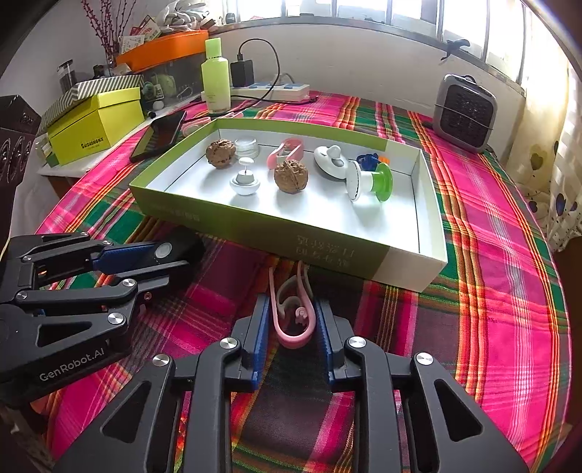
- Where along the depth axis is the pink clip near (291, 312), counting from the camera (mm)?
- approx. 119 mm
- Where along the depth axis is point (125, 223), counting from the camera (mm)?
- approx. 177 mm
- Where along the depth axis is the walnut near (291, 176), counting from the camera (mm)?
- approx. 174 mm
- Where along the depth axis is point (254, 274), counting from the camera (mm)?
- approx. 143 mm
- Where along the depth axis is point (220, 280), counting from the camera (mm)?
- approx. 140 mm
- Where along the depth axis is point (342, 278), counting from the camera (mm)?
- approx. 138 mm
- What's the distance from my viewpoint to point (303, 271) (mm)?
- approx. 133 mm
